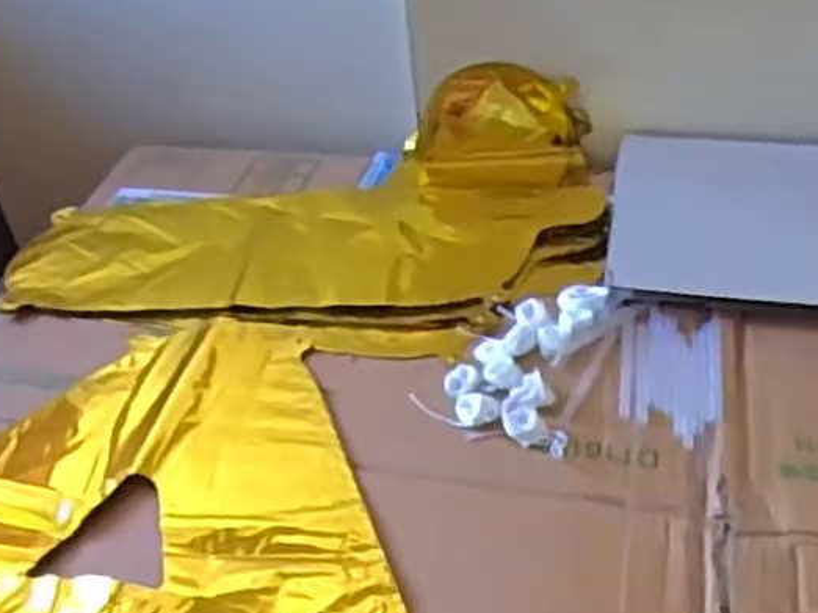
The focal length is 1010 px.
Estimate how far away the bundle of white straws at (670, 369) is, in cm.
58.0
